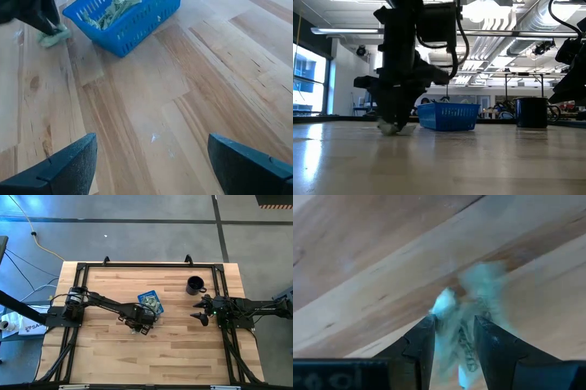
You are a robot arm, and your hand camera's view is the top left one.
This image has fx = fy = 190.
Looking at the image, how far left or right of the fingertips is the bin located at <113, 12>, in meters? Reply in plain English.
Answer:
To line the gripper up with the bin located at <113, 12>, it needs to move 0.047 meters to the left.
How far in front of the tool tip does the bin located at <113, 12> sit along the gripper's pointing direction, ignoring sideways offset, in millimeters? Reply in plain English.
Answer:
To be level with the bin located at <113, 12>, the gripper must still advance 218 millimeters.
